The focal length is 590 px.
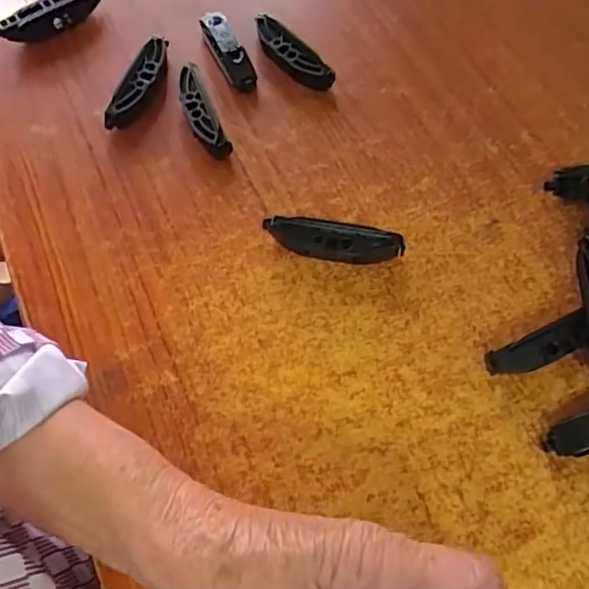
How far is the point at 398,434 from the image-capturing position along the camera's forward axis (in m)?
0.306

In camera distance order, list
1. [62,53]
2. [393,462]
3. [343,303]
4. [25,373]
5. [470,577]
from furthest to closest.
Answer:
[62,53]
[343,303]
[393,462]
[25,373]
[470,577]

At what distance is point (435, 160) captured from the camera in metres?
0.377

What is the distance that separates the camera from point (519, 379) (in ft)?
1.036

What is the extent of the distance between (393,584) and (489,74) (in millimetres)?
338

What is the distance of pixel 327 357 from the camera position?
0.327 metres

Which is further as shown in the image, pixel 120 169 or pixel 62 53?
pixel 62 53

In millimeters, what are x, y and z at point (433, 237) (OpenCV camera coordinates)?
(84, -34, 356)

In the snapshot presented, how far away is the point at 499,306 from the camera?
1.093 ft

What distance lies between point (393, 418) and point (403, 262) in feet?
0.305

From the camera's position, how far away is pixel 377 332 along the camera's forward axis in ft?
1.087

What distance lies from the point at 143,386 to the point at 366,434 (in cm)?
12.3

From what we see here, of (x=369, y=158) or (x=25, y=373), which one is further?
(x=369, y=158)

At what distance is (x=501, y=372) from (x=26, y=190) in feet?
1.016

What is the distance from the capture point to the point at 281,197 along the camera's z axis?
37.2 cm

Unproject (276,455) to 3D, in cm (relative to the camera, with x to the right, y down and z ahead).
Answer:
(-0.9, 8.3, 30.4)

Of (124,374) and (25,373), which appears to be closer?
(25,373)

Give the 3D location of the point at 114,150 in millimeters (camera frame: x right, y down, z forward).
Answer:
(-120, -96, 393)

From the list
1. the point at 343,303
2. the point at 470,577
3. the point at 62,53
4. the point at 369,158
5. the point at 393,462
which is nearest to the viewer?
the point at 470,577

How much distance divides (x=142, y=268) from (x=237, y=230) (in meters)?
0.062

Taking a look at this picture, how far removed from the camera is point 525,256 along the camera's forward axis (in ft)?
1.131

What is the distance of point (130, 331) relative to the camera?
1.108ft

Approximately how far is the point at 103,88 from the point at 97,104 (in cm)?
1.4
